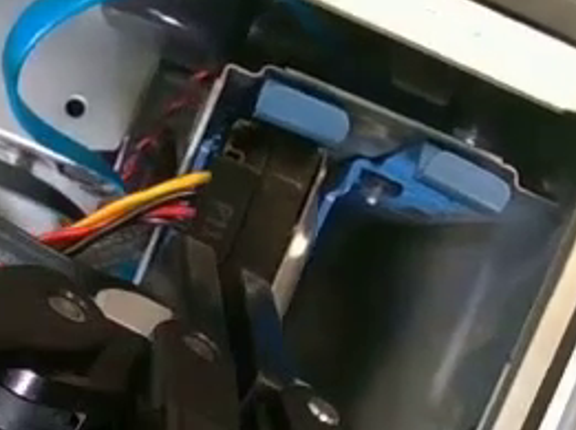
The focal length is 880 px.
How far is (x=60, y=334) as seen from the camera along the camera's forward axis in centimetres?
10.3

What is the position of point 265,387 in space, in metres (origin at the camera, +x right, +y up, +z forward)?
(-0.003, -0.025, 0.126)

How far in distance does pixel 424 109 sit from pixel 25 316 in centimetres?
9.1

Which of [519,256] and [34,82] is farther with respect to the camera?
[34,82]

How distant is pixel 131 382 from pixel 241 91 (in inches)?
2.72

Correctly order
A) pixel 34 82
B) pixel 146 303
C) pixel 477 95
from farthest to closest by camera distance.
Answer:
pixel 34 82, pixel 477 95, pixel 146 303

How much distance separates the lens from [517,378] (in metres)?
0.157

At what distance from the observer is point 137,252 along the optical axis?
0.539 ft

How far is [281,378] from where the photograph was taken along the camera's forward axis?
0.421ft

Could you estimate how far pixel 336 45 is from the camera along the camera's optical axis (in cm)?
16.8

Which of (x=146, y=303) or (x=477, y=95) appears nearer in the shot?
(x=146, y=303)

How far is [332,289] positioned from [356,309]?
0.72 inches

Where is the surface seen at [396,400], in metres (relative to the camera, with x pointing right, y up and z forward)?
(0.026, -0.045, 0.214)

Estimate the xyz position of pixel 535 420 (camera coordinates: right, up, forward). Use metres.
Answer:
(0.043, -0.036, 0.156)

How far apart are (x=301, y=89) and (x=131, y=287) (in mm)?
48

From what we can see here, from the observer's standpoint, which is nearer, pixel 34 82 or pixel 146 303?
pixel 146 303

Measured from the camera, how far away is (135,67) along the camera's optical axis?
0.685 ft

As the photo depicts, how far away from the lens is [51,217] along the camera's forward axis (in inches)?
11.47

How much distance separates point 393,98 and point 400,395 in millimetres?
79

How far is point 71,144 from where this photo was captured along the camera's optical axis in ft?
0.607

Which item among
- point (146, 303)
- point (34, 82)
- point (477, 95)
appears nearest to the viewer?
point (146, 303)

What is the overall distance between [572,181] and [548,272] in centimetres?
1.7

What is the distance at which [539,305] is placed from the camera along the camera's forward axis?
16.3 centimetres
